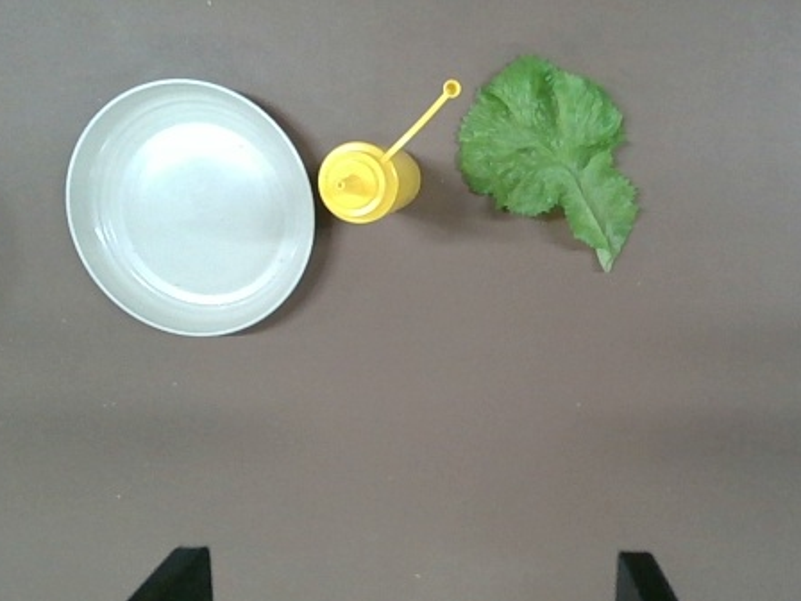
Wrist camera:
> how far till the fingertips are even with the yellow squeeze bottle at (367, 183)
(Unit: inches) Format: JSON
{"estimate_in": 9.7}
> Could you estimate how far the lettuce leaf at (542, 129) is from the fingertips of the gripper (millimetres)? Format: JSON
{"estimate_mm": 409}
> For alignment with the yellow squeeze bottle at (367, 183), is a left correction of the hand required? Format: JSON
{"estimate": true}
